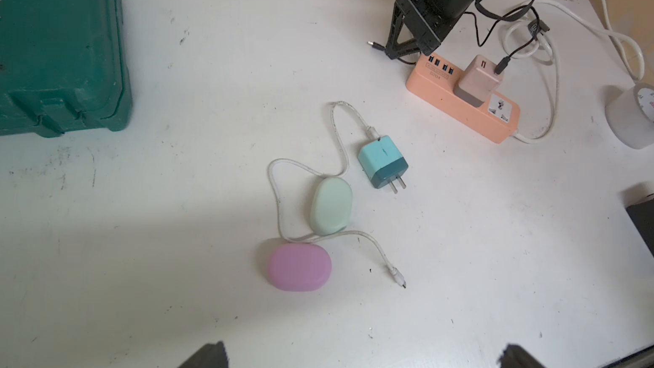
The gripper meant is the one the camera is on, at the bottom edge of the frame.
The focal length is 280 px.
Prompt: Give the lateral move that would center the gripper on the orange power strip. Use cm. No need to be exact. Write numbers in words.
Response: right by ten centimetres

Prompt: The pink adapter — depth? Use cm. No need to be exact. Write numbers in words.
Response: thirty-three centimetres

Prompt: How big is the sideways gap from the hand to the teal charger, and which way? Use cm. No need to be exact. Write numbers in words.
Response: right by two centimetres

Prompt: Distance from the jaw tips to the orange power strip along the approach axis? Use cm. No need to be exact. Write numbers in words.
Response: thirty-three centimetres

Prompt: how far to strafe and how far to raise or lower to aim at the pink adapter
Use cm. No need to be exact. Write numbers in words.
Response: right by fourteen centimetres / up by five centimetres

